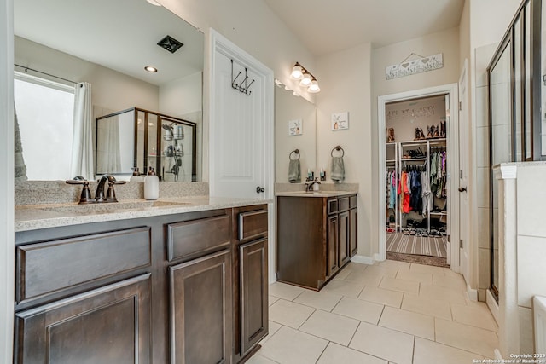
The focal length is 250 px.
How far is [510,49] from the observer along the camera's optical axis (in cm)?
168

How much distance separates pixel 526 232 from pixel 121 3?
2.38 m

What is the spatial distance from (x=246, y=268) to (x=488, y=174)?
214 centimetres

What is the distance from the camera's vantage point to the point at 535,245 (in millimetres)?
1146

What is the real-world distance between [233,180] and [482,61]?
7.76ft

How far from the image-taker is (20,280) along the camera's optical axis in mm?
619

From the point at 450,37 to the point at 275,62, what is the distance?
212 centimetres

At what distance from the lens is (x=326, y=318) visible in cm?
188

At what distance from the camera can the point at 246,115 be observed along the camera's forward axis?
7.65 feet

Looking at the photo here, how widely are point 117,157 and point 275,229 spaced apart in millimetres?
1638

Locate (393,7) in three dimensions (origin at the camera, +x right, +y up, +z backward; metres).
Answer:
(1.25, 1.81, -2.57)

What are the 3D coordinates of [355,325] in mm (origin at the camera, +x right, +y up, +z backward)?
(592, -1030, -1784)

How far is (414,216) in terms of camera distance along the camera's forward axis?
5270mm

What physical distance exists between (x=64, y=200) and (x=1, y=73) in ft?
2.40

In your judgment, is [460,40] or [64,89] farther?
[460,40]

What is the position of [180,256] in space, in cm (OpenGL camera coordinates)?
(-37, -30, -100)

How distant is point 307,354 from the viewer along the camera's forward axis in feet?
4.87

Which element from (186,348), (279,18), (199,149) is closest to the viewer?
(186,348)

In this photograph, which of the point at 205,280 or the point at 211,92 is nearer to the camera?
the point at 205,280

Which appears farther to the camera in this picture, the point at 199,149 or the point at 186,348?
the point at 199,149

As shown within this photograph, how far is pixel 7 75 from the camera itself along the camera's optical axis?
0.61 m

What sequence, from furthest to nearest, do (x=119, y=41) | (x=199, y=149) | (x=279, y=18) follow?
(x=279, y=18)
(x=199, y=149)
(x=119, y=41)

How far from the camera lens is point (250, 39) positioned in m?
2.31
